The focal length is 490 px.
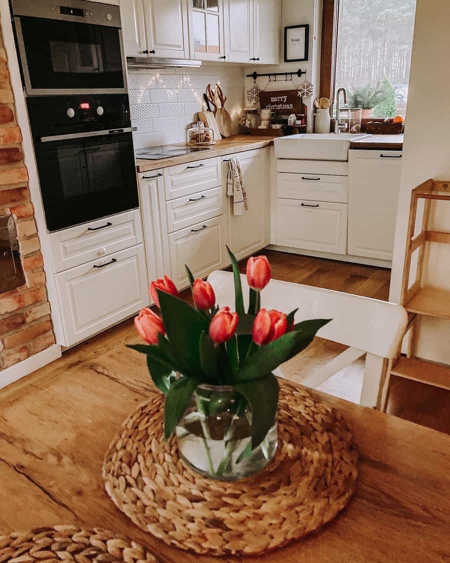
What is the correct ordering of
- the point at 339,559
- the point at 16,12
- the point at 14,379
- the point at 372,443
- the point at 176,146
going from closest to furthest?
the point at 339,559 → the point at 372,443 → the point at 16,12 → the point at 14,379 → the point at 176,146

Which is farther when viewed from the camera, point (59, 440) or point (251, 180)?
point (251, 180)

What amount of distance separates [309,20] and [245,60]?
0.69 meters

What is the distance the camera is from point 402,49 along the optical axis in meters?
3.90

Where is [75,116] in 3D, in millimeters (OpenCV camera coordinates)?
(-717, -788, 2338)

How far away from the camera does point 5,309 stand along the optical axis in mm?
2256

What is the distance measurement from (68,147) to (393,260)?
1672mm

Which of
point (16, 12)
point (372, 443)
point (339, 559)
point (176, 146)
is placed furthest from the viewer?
point (176, 146)

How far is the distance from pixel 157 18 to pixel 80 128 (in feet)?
3.50

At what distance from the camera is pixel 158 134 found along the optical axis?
12.1 ft

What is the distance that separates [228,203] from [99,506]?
118 inches

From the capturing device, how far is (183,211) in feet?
10.3

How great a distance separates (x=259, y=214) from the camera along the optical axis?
397cm

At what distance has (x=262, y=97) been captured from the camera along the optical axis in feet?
14.5

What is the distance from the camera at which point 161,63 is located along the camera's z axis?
3193mm

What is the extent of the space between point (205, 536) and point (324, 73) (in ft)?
14.0

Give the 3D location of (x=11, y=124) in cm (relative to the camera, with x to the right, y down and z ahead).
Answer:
(-93, -68, 212)

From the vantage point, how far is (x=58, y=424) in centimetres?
90

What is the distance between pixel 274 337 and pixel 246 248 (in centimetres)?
329

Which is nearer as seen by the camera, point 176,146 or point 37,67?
point 37,67

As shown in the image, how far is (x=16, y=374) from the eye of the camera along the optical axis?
7.84 ft

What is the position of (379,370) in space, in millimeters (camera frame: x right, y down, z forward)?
(342, 196, 1082)

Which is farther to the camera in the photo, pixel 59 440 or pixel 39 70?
pixel 39 70
